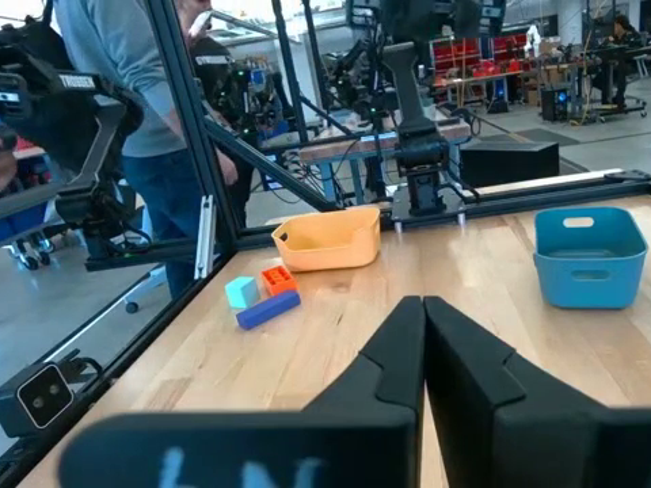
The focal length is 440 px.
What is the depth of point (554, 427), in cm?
4.7
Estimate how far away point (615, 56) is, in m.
4.909
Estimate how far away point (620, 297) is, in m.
0.417
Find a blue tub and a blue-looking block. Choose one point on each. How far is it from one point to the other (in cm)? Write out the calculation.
Blue tub: at (574, 246), depth ≈ 54.6 cm
Blue-looking block: at (285, 300), depth ≈ 53.5 cm
Gap in the image plane ≈ 36.4 cm
Depth gap = 54.6 − 53.5 = 1.1 cm
Distance = √(gap in the image plane² + depth gap²) = √(36.4² + 1.1²) = 36.4 cm
